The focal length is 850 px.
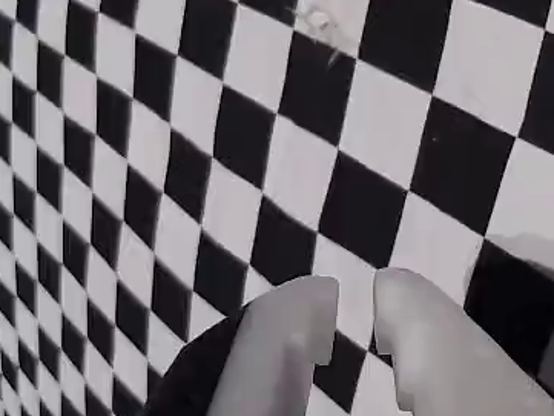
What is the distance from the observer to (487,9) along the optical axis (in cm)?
14.3

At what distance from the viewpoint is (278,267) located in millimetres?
203

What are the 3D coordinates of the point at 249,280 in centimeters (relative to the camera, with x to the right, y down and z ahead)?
(-0.7, 1.8, 21.4)

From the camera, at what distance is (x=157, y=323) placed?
257mm

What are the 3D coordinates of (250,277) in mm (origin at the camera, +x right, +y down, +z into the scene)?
(-7, 18, 213)

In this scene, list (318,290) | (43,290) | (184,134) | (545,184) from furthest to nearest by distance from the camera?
(43,290) > (184,134) > (545,184) > (318,290)

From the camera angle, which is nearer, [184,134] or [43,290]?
[184,134]

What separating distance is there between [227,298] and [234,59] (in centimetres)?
6.4

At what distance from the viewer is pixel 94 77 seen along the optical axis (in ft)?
0.835

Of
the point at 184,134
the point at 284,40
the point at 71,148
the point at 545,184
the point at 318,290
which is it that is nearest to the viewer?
the point at 318,290

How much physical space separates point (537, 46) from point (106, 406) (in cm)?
22.4

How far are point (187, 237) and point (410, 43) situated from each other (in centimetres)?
9.8

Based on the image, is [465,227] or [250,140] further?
[250,140]

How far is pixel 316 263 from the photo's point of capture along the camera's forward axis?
0.193 m

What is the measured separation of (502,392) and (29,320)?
29.2 centimetres

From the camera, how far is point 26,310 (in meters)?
0.345

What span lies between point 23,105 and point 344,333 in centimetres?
17.0

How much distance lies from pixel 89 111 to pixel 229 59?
3.04 inches

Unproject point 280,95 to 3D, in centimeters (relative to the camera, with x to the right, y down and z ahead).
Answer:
(0.1, -2.5, 19.1)

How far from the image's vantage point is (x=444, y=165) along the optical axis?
159 millimetres

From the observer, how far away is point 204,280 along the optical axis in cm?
23.0

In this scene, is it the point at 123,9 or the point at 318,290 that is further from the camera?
the point at 123,9

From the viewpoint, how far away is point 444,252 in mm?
163
